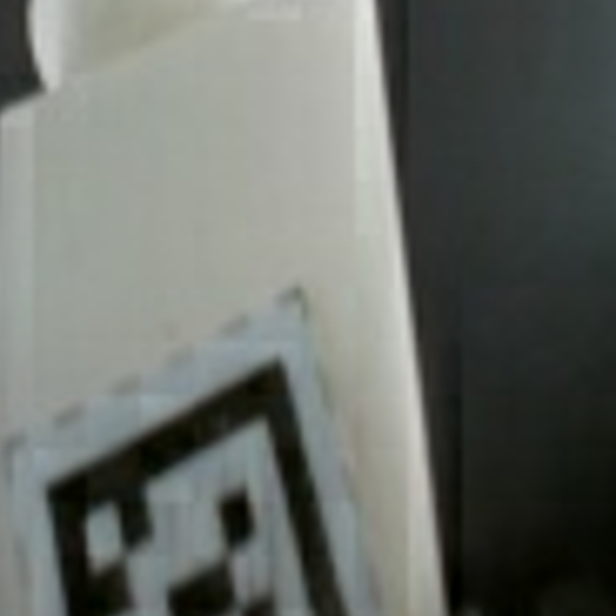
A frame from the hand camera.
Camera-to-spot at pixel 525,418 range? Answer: 469 mm
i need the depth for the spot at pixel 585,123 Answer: 383 mm
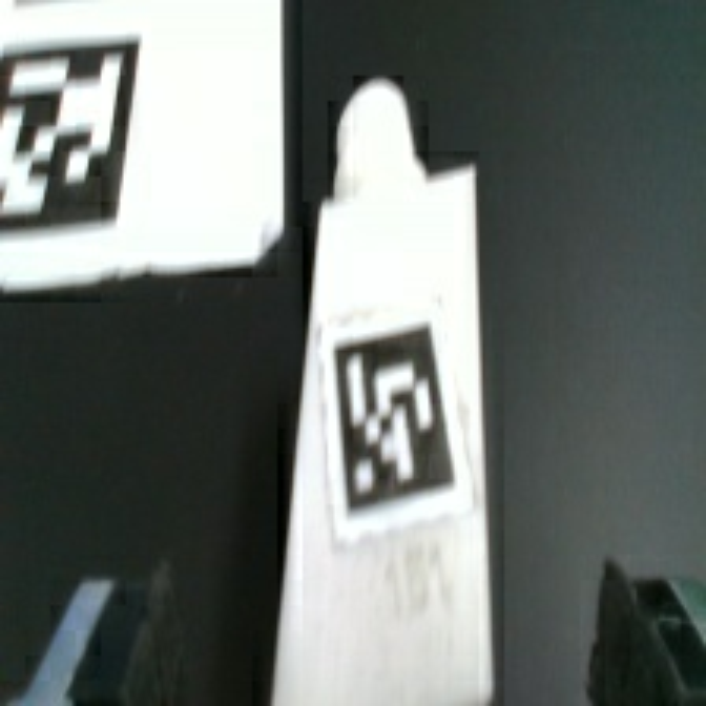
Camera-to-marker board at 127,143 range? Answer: 162 mm
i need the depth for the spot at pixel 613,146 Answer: 166 mm
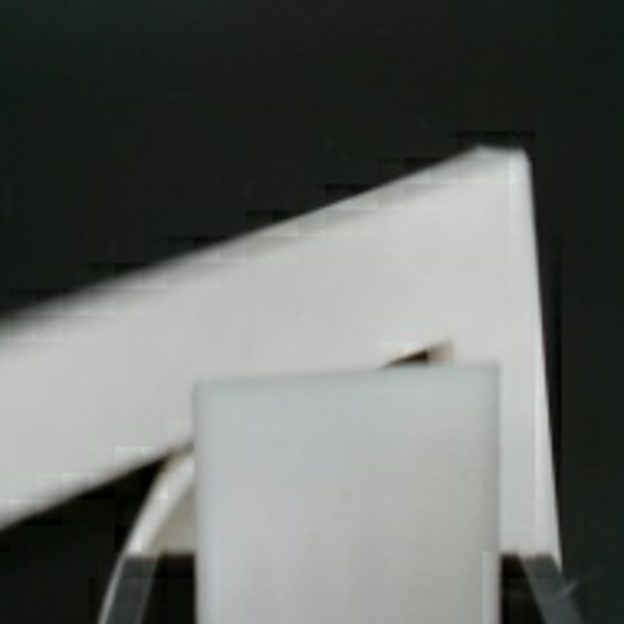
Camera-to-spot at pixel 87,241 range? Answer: 144 mm
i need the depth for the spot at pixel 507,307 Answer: 125 mm
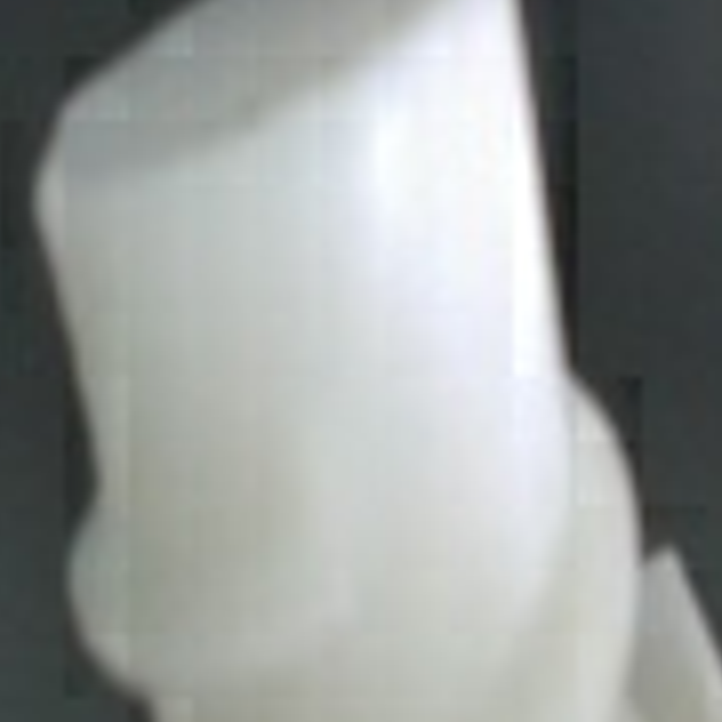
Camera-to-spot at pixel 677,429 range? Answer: 115 mm
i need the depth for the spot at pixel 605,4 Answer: 106 mm
